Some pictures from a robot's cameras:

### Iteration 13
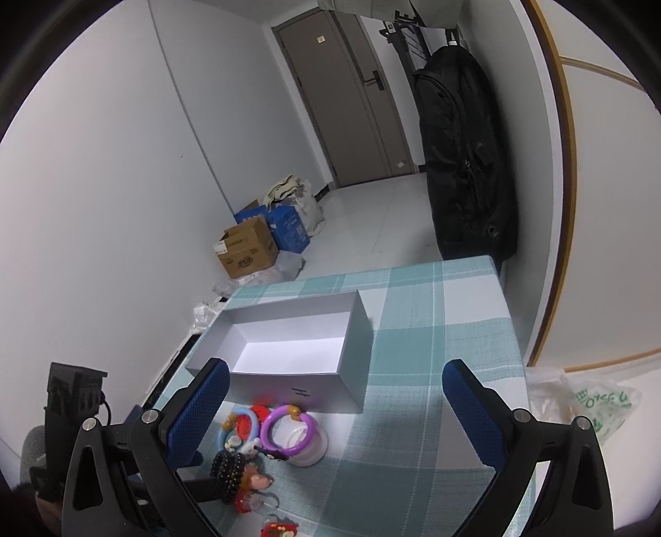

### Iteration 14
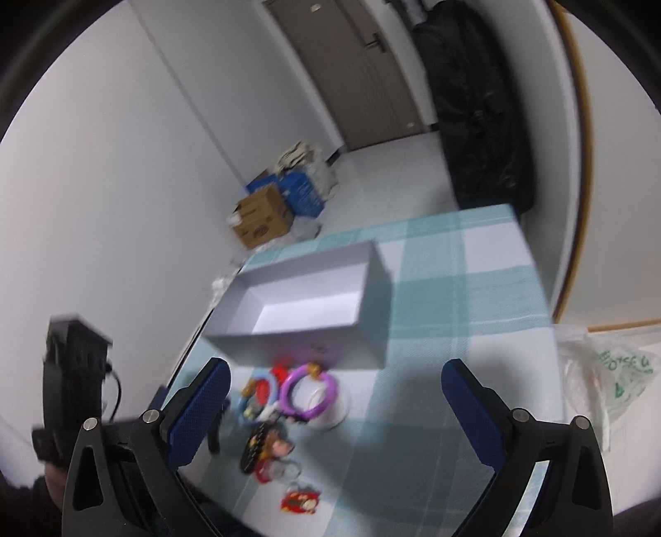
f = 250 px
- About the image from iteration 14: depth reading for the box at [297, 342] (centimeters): 19.5
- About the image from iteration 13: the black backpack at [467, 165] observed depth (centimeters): 32.7
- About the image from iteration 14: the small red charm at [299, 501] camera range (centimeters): 12.6
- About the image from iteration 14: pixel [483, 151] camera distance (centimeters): 31.7
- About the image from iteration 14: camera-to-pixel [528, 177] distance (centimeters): 31.1
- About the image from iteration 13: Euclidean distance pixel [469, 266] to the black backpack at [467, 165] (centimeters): 16.8
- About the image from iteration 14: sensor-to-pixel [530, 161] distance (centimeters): 29.7
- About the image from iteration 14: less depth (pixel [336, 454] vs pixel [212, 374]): pixel [212, 374]
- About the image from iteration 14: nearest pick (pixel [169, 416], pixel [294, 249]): pixel [169, 416]
